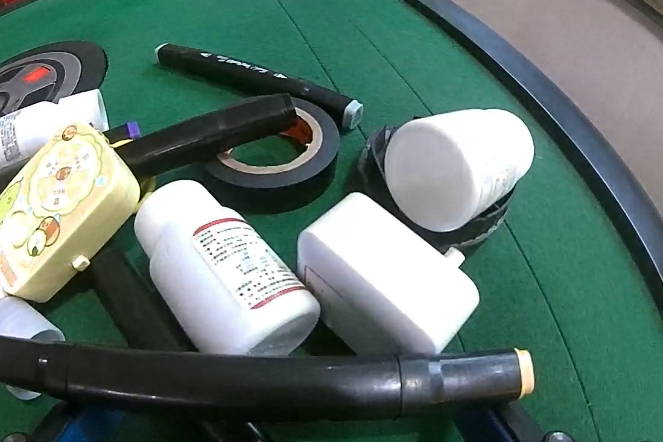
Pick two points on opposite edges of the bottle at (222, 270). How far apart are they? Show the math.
Real span ≈ 3.2 cm
Edge pixels: (173, 313), (261, 238)
Apparent span = √((261 - 173)² + (313 - 238)²) = 116 px
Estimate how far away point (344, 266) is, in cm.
9.3
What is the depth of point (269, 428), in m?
0.11
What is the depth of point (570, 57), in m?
0.65
